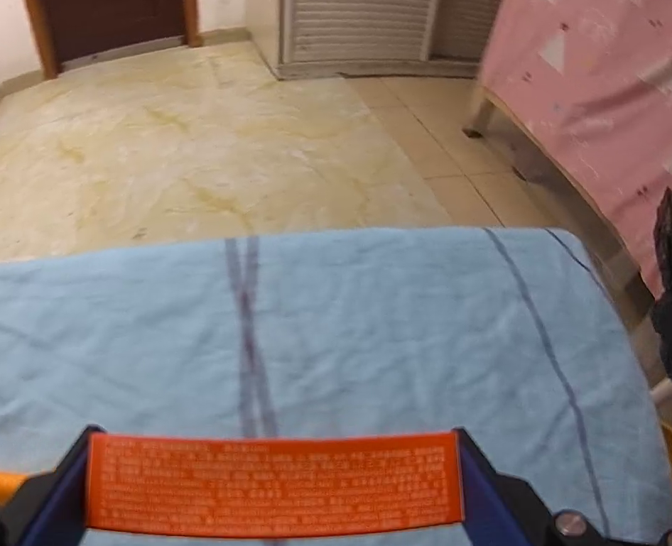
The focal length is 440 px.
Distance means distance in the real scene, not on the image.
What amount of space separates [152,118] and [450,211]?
1230mm

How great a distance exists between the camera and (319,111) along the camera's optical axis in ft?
5.781

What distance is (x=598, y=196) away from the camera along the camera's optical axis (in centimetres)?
121.4

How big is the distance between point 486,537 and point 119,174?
1596 mm

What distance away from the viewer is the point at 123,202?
51.78 inches

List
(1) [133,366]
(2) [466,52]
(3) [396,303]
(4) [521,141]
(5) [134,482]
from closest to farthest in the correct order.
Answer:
(5) [134,482] < (1) [133,366] < (3) [396,303] < (4) [521,141] < (2) [466,52]

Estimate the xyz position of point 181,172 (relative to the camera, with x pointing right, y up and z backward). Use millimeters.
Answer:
(-525, 361, -1431)

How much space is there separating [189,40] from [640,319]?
251.5 centimetres

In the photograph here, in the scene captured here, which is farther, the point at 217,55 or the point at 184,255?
the point at 217,55

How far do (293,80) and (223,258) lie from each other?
75.70 inches

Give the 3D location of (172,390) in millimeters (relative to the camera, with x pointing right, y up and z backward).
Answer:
(-75, -54, -188)

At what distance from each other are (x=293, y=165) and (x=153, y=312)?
135.8 centimetres

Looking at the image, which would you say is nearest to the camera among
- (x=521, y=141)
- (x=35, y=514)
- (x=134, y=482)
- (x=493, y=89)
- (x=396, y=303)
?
(x=35, y=514)

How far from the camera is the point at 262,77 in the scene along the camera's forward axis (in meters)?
1.935

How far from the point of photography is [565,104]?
1.265 meters

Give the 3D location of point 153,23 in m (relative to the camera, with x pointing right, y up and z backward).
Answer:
(-0.942, 1.421, -1.987)

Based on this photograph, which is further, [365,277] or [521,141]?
[521,141]

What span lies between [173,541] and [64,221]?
139.9 centimetres

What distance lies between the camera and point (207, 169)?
4.759 ft

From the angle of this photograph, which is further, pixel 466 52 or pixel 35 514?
pixel 466 52

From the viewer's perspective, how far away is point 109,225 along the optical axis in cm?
124.3

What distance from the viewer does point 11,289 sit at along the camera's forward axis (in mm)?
206

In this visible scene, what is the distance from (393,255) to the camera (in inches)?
10.09
